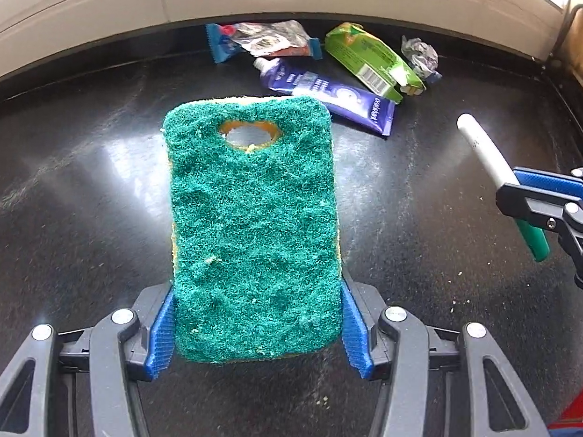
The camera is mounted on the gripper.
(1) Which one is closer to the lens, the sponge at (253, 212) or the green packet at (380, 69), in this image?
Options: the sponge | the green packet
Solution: the sponge
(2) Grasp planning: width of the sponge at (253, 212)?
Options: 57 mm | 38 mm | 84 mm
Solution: 57 mm
